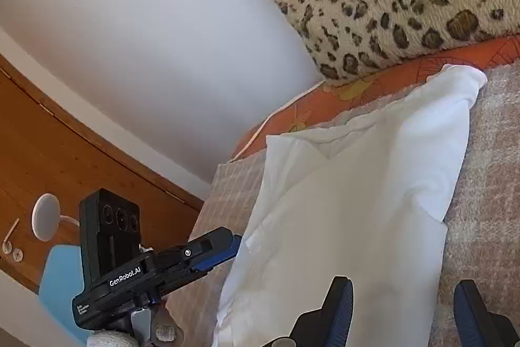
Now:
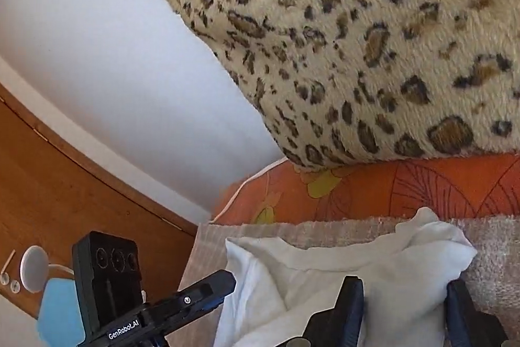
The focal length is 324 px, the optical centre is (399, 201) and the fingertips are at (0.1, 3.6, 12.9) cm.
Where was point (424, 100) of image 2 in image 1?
[445, 2]
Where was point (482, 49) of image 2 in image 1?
out of view
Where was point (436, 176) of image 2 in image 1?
[453, 59]
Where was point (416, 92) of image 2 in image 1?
out of view
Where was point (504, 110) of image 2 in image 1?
[497, 3]
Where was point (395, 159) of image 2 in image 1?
[420, 54]
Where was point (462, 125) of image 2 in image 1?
[471, 15]
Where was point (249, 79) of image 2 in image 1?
[298, 7]
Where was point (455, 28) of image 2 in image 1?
out of view
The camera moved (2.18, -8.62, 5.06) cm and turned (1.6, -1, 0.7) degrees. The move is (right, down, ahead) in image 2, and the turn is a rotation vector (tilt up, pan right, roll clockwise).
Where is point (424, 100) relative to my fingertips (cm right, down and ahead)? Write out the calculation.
Match in image 1: (445, 2)
Lens distortion: too large to triangulate
Depth by eye ~ 14.7 cm
Right of the camera = (x - centre x) * depth / focal length = (424 - 399) * 14.7 / 324 = 1.1 cm
Down from the camera = (y - centre y) * depth / focal length = (100 - 201) * 14.7 / 324 = -4.6 cm
From the fingertips = (right, down, depth) - fingertips = (1.1, -4.6, 14.7) - (0.1, 3.6, 12.9) = (1.0, -8.2, 1.8) cm
Is that point where the fingertips would close? no
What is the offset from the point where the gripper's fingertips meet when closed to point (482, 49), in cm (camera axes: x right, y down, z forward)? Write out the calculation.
Match in image 1: out of view, so can't triangulate
Depth by eye ~ 11.5 cm
Right of the camera ~ 3.3 cm
Down from the camera ~ -6.0 cm
From the fingertips = (right, down, depth) - fingertips = (3.3, -6.0, 11.5) - (0.1, 3.6, 12.9) = (3.2, -9.6, -1.4) cm
Is that point where the fingertips would close? no
